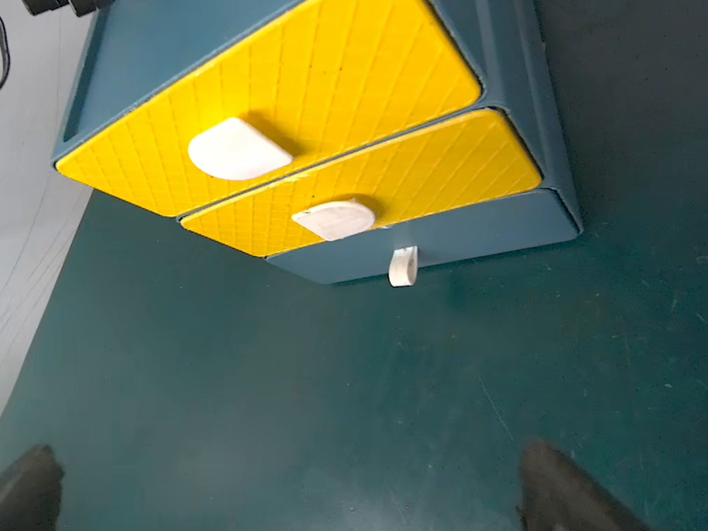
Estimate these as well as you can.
**I need the actual distance from pixel column 453, row 492 to pixel column 73, row 280, not the on-screen one. Measure in centimeters.**
56.0 cm

**Give me the depth of pixel column 185, row 50. Measure in centimeters.**
15.9 cm

**What distance is pixel column 101, row 508 from the camera at (centimeters)?**
45.2 cm

**Which is further into the scene, pixel column 19, row 499 or pixel column 165, row 344?**
pixel column 165, row 344

**What's the distance from my viewpoint to pixel column 453, row 492 (centimeters)?**
30.1 cm

**the camera and pixel column 73, row 280 more than 100 cm apart? Answer yes or no.**
no

**Does pixel column 687, row 452 fall at a range of less than 14 cm from the camera? Answer yes or no.**
no

**how far between pixel column 687, row 452 and pixel column 101, row 508
Measure in centimeters.**
46.5 cm

